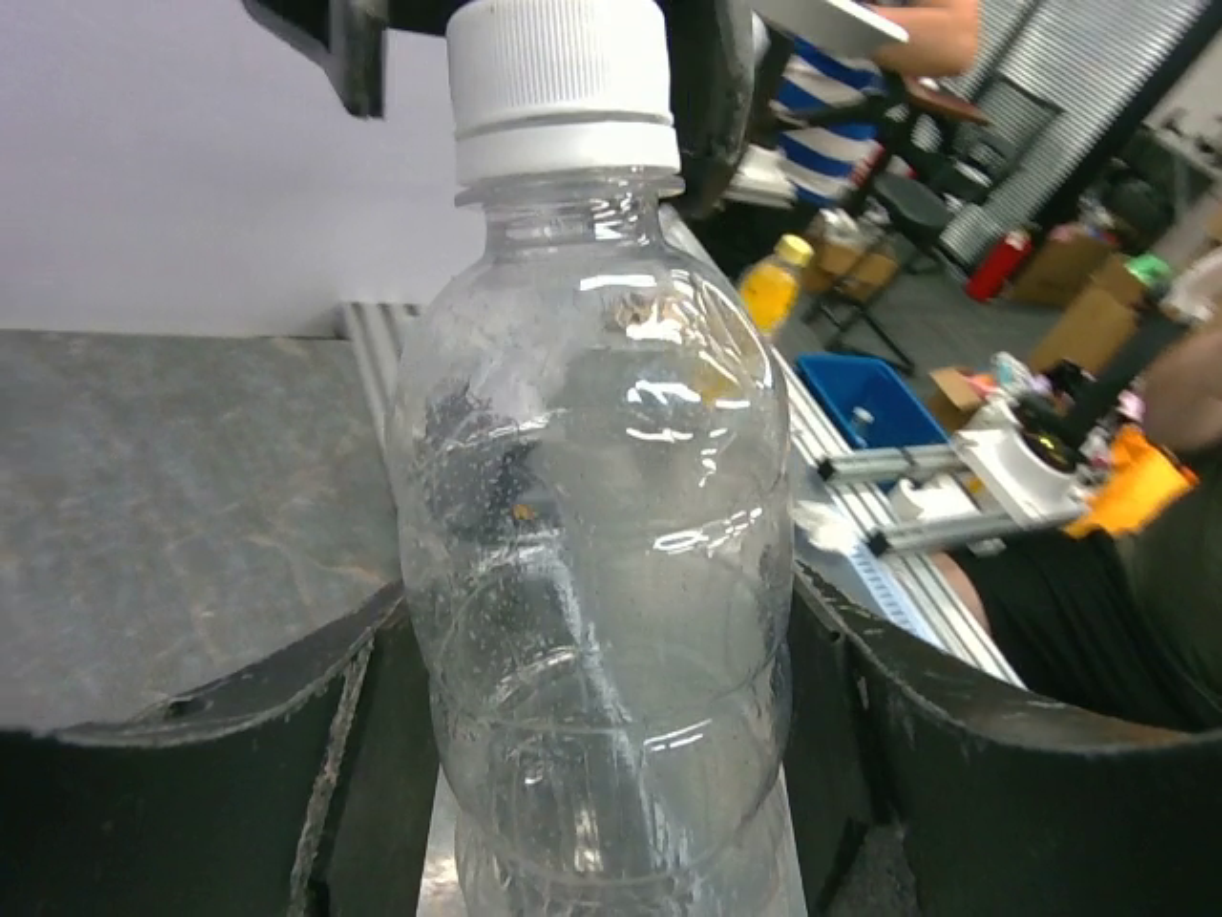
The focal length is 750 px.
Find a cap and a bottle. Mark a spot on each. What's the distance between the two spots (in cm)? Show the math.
Cap: at (558, 81), depth ≈ 8.9 cm
Bottle: at (592, 495), depth ≈ 9.0 cm
Gap in the image plane ≈ 5.0 cm
Depth gap = 9.0 - 8.9 = 0.1 cm
Distance = √(gap in the image plane² + depth gap²) = √(5.0² + 0.1²) = 5.0 cm
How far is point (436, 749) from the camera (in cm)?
11.2
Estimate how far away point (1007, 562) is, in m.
0.98
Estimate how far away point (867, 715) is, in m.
0.08
